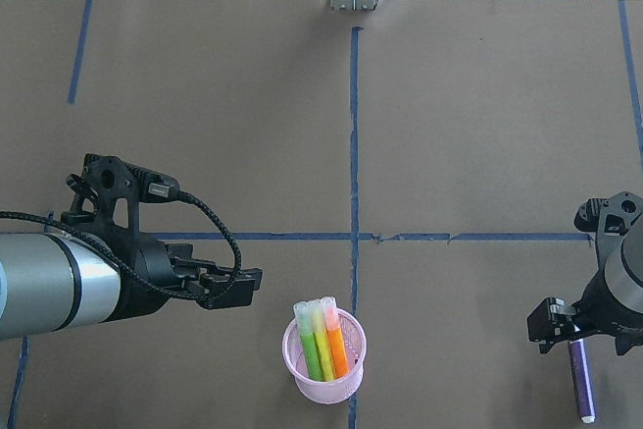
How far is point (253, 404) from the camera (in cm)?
81.8
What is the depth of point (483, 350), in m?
0.846
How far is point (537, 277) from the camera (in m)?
0.884
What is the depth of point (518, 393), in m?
0.824
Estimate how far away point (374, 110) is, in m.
0.971
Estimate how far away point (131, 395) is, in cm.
82.2
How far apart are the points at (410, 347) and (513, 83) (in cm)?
42.6
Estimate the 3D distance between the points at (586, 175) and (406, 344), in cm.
34.9
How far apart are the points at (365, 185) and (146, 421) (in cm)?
41.3
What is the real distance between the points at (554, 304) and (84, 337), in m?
0.561
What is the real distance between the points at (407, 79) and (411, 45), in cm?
6.5
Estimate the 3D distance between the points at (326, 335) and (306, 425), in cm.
12.2
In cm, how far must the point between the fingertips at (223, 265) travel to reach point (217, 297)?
11.7
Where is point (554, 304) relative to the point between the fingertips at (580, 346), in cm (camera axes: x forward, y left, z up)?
-9.4, 5.6, 4.6
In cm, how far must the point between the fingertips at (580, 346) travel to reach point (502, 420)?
12.7
